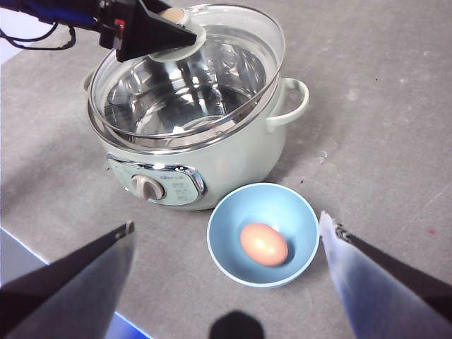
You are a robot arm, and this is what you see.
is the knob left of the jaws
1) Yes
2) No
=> 1) Yes
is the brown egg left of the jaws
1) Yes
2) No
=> 2) No
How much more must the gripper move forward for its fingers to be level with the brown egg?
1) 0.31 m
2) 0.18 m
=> 2) 0.18 m
